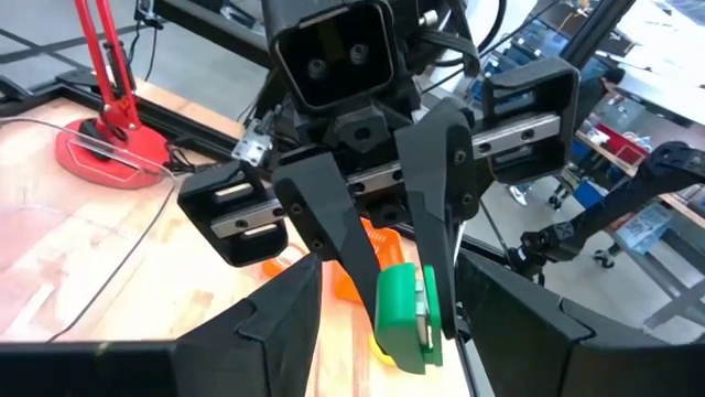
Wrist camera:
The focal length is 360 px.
how far is the hand from the green staple remover at the finger tips
In mm, please. Answer: The green staple remover sits 24 millimetres from the gripper's fingertips.
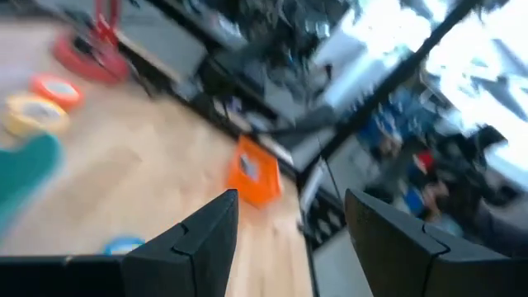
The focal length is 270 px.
how far is the hand from the yellow roll at the finger tips
In mm, please. Answer: The yellow roll sits 407 millimetres from the gripper's fingertips.
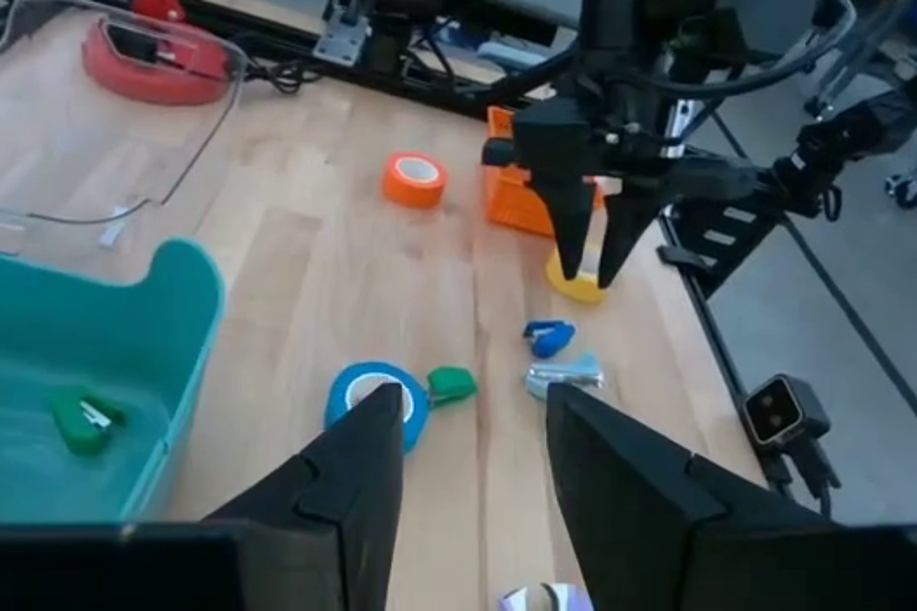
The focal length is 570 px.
how far is the hand from the blue tape roll at the finger tips
In mm, please. Answer: The blue tape roll sits 250 millimetres from the gripper's fingertips.
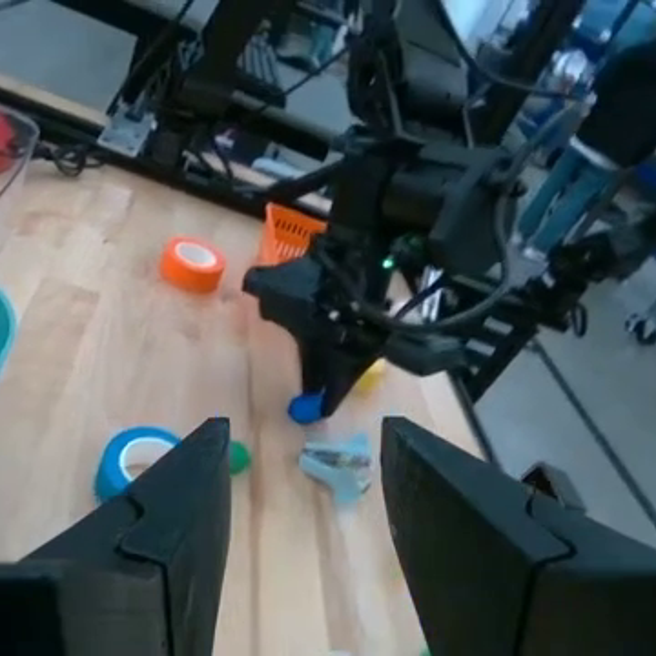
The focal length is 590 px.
how far is the hand from the blue tape roll at (141, 445) at the finger tips
In mm, please. Answer: The blue tape roll at (141, 445) sits 270 millimetres from the gripper's fingertips.
